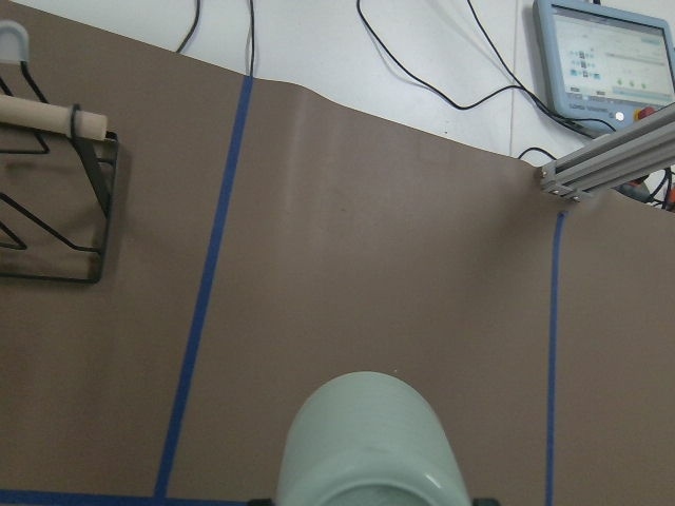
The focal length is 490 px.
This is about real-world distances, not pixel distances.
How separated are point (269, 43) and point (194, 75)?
0.19 meters

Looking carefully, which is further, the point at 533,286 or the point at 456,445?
the point at 533,286

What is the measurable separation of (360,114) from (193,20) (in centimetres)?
25.1

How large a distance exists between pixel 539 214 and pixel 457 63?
286 millimetres

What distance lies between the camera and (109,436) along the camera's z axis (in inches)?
15.46

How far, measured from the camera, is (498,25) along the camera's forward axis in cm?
78.1

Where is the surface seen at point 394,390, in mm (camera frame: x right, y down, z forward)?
(21, 49, 177)

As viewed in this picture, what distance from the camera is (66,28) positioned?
443mm

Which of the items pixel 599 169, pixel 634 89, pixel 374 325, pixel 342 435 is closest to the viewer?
pixel 342 435

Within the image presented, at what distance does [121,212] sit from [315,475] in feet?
1.18

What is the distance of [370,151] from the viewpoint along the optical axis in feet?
1.73

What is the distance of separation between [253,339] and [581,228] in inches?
16.99

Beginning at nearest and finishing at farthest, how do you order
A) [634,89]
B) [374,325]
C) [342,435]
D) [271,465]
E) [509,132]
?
[342,435] → [271,465] → [374,325] → [509,132] → [634,89]

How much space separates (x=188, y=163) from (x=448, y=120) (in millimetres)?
408

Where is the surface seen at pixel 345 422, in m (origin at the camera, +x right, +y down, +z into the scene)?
(0.002, 0.052, 0.152)

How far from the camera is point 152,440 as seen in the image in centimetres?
40.3

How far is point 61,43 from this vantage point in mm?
439

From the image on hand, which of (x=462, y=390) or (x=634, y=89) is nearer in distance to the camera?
(x=462, y=390)

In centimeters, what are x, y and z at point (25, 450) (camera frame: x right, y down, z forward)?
(-23.8, 14.9, 37.1)

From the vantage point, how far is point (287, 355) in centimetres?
45.5

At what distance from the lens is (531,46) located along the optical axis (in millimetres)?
797

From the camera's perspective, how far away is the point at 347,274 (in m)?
0.49

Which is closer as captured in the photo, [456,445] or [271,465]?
[271,465]
